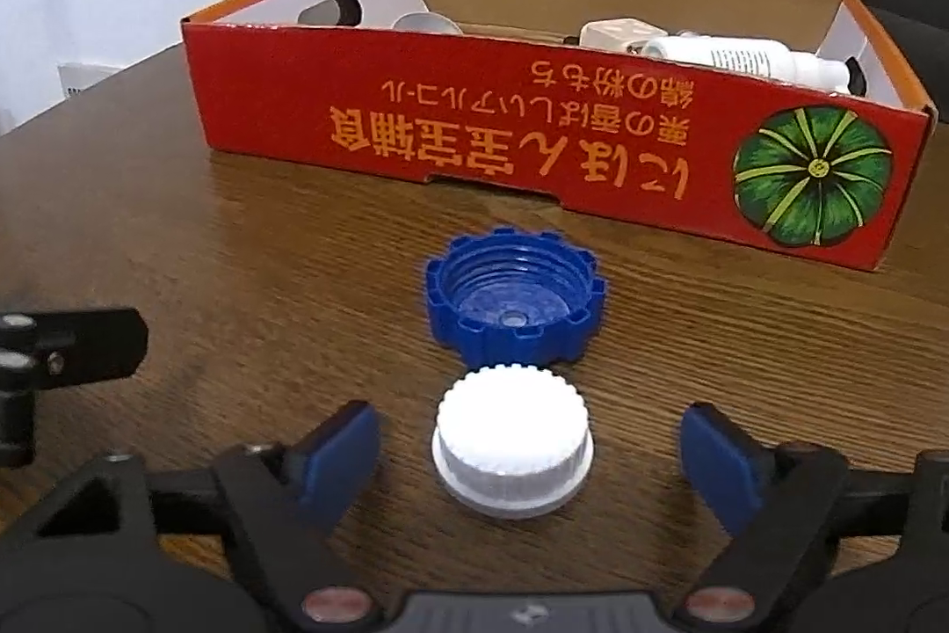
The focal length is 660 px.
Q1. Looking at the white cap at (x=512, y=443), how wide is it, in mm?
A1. Measured across, the white cap at (x=512, y=443) comes to 38 millimetres.

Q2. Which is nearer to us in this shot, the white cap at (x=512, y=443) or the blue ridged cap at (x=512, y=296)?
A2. In the depth comparison of the white cap at (x=512, y=443) and the blue ridged cap at (x=512, y=296), the closer one is the white cap.

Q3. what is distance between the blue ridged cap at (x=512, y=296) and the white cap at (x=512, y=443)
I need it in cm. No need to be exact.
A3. The blue ridged cap at (x=512, y=296) and the white cap at (x=512, y=443) sit about 6 centimetres from each other.

